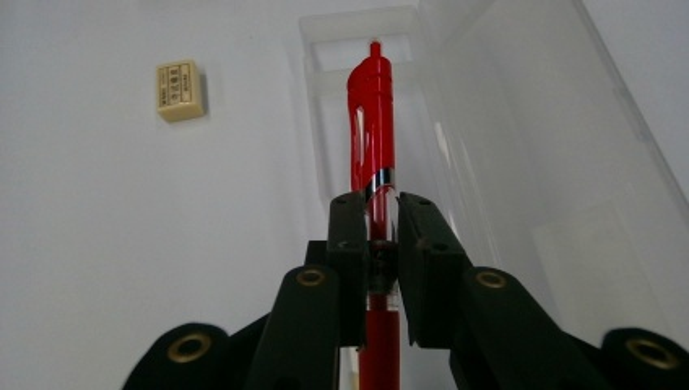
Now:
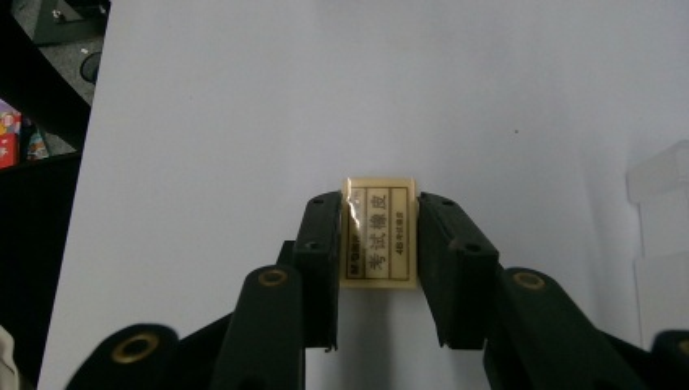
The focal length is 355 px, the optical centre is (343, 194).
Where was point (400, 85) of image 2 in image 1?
[189, 26]
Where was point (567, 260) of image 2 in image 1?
[279, 87]
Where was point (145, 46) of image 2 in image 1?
[23, 30]
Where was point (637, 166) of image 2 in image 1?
[308, 40]
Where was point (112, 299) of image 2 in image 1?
[27, 164]
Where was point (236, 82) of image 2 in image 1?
[90, 40]
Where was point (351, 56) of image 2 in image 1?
[159, 16]
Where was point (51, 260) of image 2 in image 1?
out of view
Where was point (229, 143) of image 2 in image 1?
[91, 72]
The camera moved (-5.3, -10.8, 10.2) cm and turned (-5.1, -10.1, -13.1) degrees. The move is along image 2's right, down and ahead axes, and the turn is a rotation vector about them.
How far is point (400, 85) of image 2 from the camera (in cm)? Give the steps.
Same point in image 1: (189, 26)
Lens distortion: small
With the camera's turn undone = (189, 26) rotated by (5.1, 10.1, 13.1) degrees = (297, -29)
Shift in y = -29 - 85 = -114 px
Pixels from centre = -29 - 194 = -223 px
Depth = (focal length * move down - pixels from centre * move ahead) / shift = (355 * (-10.8) - (-223) * 10.2) / (-114) = (-3834 - (-2274.6)) / (-114) = -1559.4 / (-114) = 13.7 cm
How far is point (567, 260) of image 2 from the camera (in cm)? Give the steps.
Same point in image 1: (279, 87)
Lens distortion: small
With the camera's turn undone = (279, 87) rotated by (5.1, 10.1, 13.1) degrees = (371, 48)
Shift in y = 48 - 260 = -212 px
Pixels from centre = 48 - 194 = -146 px
Depth = (focal length * move down - pixels from centre * move ahead) / shift = (355 * (-10.8) - (-146) * 10.2) / (-212) = (-3834 - (-1489.2)) / (-212) = -2344.8 / (-212) = 11.1 cm
